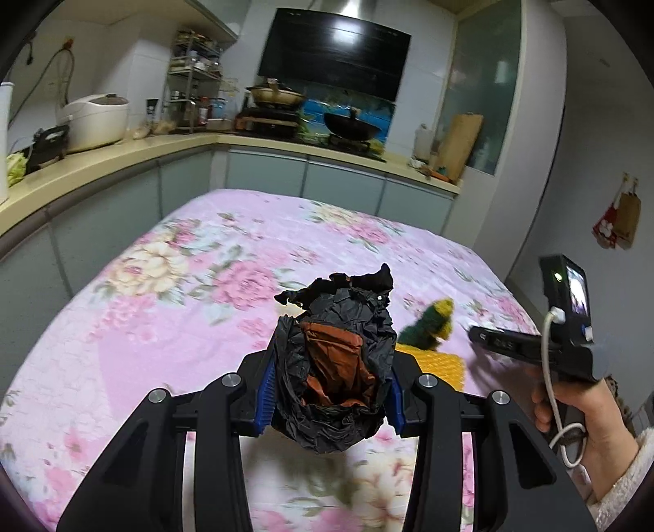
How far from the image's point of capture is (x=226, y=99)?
1.229 meters

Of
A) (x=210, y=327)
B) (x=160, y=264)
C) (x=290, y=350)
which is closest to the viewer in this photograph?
(x=290, y=350)

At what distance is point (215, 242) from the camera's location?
31.7 centimetres

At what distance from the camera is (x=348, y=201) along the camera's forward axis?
3.667 feet

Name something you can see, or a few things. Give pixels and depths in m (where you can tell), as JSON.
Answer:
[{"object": "pink floral tablecloth", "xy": [163, 295], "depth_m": 0.219}, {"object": "kitchen counter", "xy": [122, 160]}, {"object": "crumpled black plastic bag", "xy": [335, 368], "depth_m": 0.088}]

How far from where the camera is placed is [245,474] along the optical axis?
0.359ft

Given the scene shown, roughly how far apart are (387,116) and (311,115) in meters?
0.489

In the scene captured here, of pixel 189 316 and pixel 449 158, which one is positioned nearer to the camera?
pixel 189 316

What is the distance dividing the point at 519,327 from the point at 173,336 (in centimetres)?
44.2

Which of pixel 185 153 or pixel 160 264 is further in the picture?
pixel 185 153

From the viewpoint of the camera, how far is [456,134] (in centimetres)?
106.7

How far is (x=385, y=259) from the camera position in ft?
1.284

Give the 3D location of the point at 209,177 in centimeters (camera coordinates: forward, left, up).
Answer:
(101.0, 53.8, 43.0)

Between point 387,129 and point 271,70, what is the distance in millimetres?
824

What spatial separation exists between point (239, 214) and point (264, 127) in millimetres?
1014

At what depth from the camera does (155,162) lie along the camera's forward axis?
0.557 metres

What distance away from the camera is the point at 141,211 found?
0.552 meters

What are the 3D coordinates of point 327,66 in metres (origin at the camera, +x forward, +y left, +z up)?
(1.108, -0.002, 1.189)
